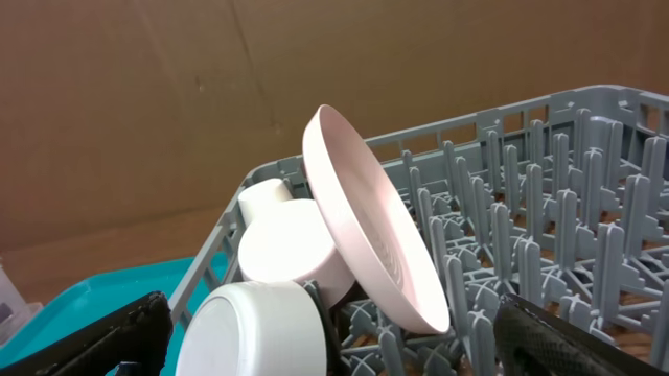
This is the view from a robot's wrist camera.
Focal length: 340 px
Would the hand remain short of the round pink plate at (x=391, y=254) following a 8 centimeters forward move along its axis? (Y/N)
Y
Need the left-right offset of the small white bowl at (x=254, y=333) wrt the fingertips. Give it in cm. A rough figure will do.
That's 4 centimeters to the left.
What's the depth of the white cup at (x=266, y=193) in this frame? Give it in cm. A rough figure will do.
Roughly 39 centimeters.
How far off is the small white bowl at (x=254, y=333) from whoever took this picture? Give it in cm. A rough figure will do.
Approximately 19 centimeters.
in the cam frame, jaws up or down toward the small white bowl at (x=254, y=333)
Needs to go down.
Looking at the image, does the round pink plate at (x=391, y=254) sit to the right of the end effector? (Y/N)
Y
